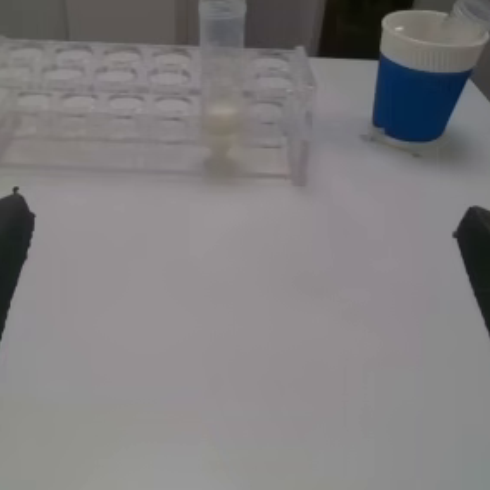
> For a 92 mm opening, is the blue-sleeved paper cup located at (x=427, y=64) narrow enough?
Yes.
